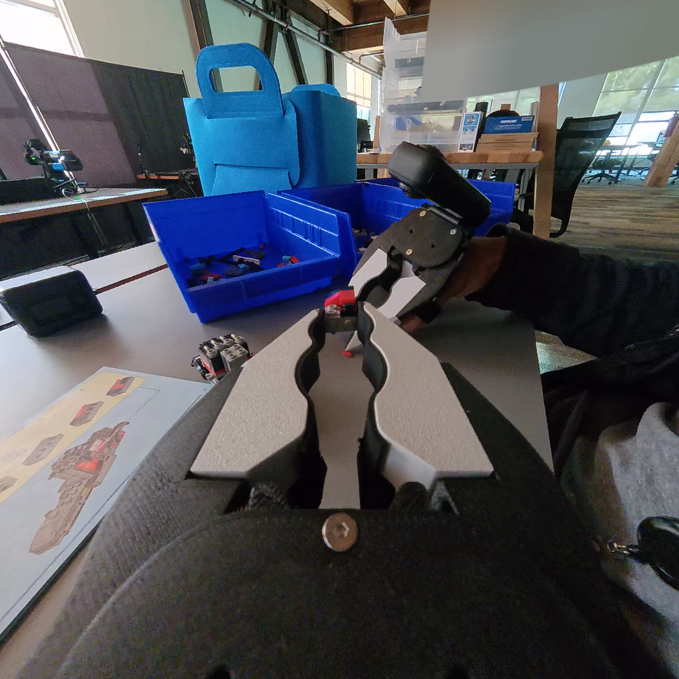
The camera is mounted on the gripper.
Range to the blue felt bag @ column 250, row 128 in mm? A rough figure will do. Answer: 572
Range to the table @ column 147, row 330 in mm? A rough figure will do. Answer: 343
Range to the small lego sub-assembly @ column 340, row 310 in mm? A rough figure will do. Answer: 140
